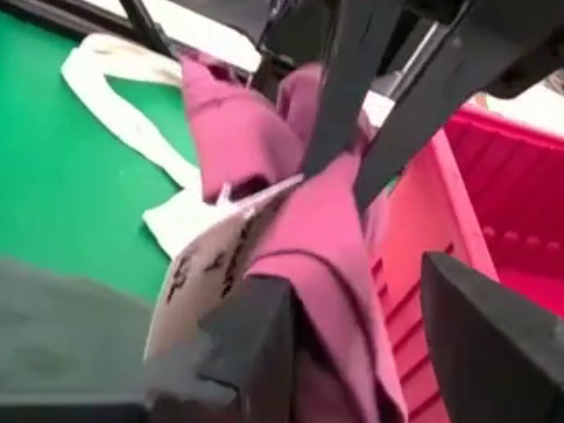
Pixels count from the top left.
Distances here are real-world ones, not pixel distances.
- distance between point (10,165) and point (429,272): 50.4 cm.
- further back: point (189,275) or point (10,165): Point (10,165).
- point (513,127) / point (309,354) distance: 48.7 cm.
